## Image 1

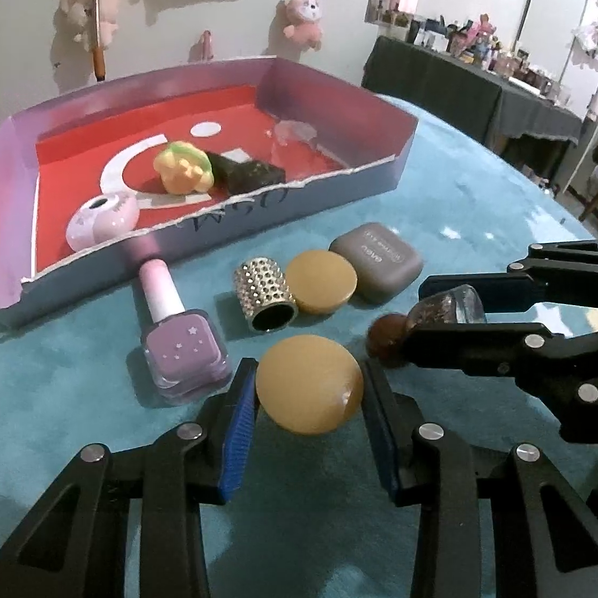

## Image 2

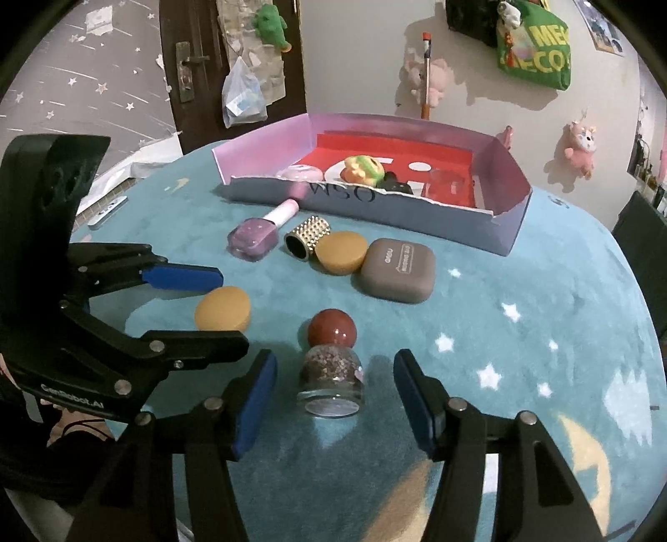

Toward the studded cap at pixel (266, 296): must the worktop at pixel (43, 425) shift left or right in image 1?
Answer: right
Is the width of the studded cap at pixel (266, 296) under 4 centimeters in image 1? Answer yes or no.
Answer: yes
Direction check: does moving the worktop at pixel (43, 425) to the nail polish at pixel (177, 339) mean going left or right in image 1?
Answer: right
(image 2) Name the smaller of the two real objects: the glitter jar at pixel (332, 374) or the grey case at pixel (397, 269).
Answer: the glitter jar
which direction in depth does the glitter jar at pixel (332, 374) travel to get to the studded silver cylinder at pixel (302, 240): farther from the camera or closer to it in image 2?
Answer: farther
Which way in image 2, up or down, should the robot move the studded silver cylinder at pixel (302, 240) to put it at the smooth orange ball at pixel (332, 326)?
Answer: down
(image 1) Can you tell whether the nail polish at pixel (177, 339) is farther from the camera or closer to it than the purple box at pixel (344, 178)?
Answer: closer
